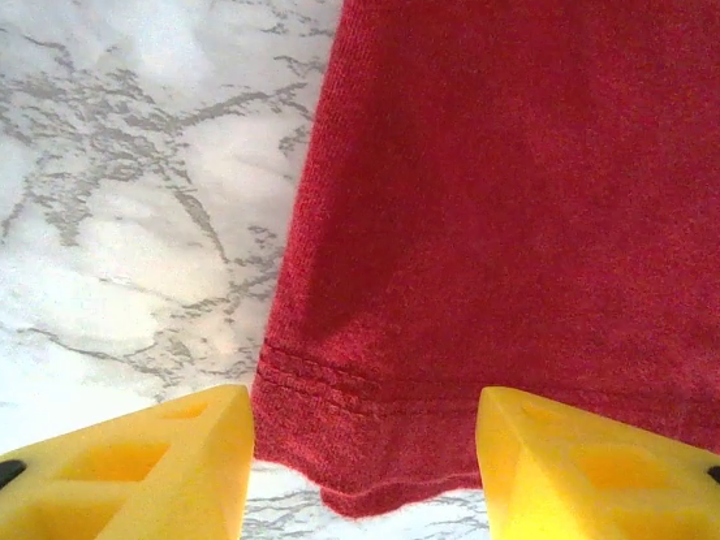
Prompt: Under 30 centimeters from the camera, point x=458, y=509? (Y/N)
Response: Y

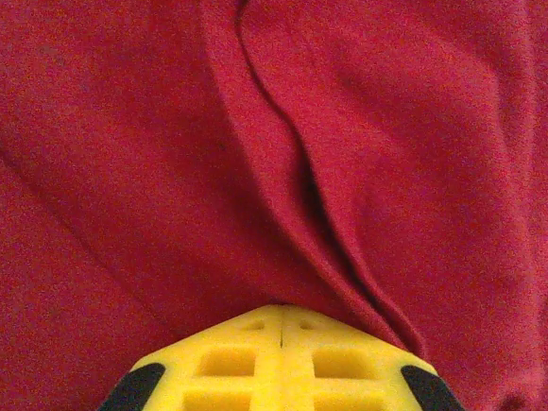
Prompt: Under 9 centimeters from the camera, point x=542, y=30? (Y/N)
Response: N

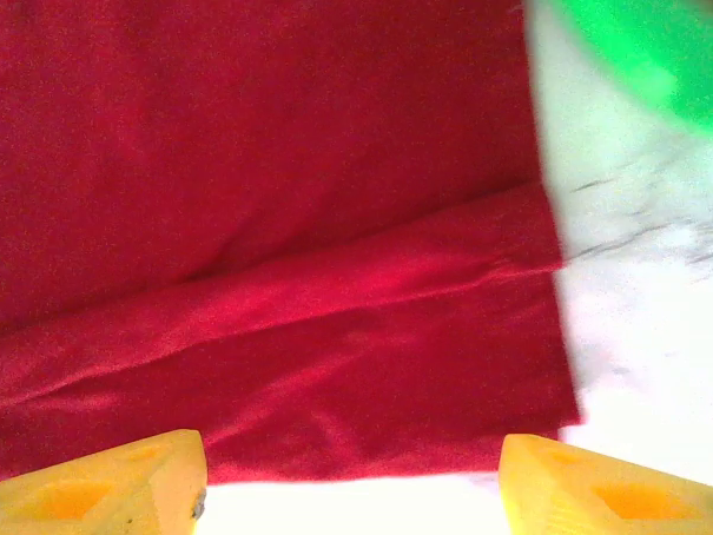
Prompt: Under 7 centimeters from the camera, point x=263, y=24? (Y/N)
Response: N

